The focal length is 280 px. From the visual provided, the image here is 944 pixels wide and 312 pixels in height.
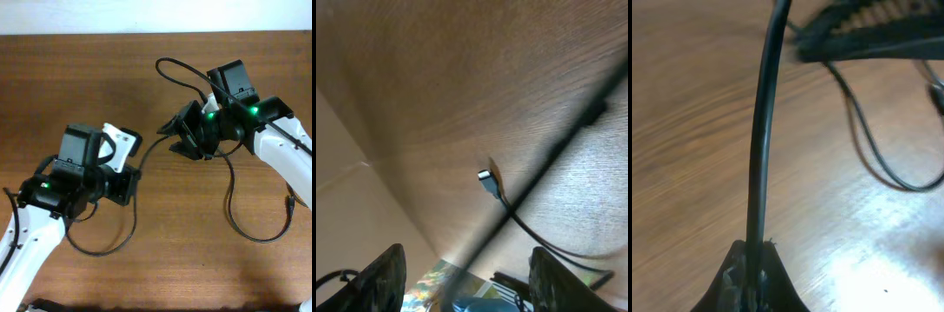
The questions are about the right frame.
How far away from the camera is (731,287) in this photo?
0.205ft

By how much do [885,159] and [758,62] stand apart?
179 millimetres

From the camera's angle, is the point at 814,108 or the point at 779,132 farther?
the point at 814,108

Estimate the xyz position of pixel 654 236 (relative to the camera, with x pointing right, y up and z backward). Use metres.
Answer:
(-0.109, -0.067, -0.220)

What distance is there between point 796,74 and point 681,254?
0.697 feet

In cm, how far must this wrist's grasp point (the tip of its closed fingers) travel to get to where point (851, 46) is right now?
8.5

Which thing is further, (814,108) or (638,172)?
(814,108)

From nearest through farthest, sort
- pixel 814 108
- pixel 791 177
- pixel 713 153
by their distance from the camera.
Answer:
pixel 713 153 < pixel 791 177 < pixel 814 108

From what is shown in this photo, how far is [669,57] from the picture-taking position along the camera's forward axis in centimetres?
25.3

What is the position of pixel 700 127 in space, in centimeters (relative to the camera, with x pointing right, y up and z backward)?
(-8.1, 2.6, -25.2)

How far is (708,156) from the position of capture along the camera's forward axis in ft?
0.824

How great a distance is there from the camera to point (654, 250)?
21.9cm

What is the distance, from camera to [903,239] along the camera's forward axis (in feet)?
1.067

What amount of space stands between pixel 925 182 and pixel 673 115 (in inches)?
11.69

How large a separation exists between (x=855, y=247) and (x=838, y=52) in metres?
0.235

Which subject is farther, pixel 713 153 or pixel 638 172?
pixel 713 153

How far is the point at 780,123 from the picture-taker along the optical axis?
288 mm

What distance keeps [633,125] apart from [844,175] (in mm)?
214

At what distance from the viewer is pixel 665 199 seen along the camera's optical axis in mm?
229

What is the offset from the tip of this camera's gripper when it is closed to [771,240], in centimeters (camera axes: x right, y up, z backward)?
(-0.4, -4.5, -16.8)

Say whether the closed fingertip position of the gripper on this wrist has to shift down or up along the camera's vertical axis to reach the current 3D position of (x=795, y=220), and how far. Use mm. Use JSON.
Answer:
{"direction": "down", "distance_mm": 29}

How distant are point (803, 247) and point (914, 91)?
0.810 ft

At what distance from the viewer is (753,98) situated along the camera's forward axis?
11.05 inches

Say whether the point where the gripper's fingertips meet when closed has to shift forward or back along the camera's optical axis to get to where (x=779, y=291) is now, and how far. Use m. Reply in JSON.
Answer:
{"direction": "back", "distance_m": 0.032}

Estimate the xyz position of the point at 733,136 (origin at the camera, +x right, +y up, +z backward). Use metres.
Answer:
(-0.053, 0.019, -0.264)

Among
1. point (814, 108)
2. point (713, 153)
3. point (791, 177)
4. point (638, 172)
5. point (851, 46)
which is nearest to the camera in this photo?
point (851, 46)

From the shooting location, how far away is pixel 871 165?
326mm
